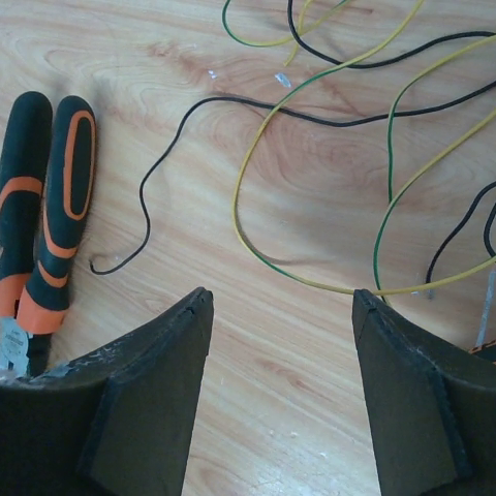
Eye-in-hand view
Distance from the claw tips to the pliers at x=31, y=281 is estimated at 153 millimeters.
